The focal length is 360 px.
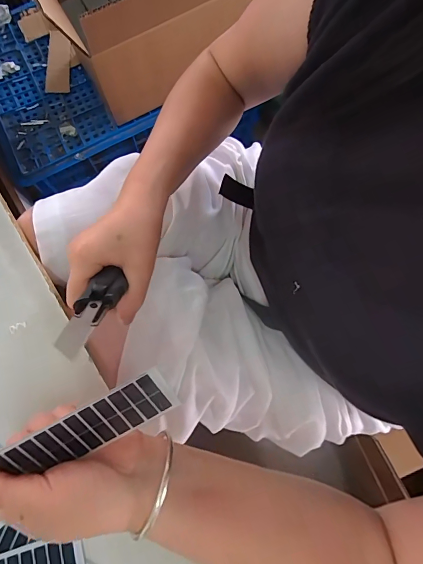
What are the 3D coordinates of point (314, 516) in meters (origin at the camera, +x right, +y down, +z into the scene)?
(0.068, 0.162, 0.313)

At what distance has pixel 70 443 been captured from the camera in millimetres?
252

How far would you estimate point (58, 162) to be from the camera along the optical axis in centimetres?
71.5

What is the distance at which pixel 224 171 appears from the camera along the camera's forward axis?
454mm

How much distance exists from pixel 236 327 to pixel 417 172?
253mm

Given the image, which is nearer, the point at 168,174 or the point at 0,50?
the point at 168,174

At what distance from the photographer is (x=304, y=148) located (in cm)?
26.0

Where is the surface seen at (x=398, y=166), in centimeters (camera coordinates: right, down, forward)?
(10.2, -6.8, 21.4)

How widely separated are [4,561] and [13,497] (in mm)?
116

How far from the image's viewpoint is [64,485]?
9.46 inches

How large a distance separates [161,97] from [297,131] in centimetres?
57.2

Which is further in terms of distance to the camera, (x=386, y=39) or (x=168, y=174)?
(x=168, y=174)

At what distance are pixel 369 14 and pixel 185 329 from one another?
0.29 m

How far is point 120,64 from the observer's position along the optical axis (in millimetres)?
584

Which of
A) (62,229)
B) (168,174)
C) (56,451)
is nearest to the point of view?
(56,451)

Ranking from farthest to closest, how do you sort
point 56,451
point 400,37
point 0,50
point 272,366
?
point 0,50
point 272,366
point 56,451
point 400,37

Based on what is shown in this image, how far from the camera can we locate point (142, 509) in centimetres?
24.5

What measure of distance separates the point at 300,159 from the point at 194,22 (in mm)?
491

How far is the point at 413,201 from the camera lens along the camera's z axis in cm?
21.6

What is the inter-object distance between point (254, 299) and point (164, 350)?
0.13 m

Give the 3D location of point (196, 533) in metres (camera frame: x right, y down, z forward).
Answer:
(-0.014, 0.153, 0.264)

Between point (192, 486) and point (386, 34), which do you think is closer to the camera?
point (386, 34)

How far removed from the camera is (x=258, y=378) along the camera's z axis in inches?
16.26
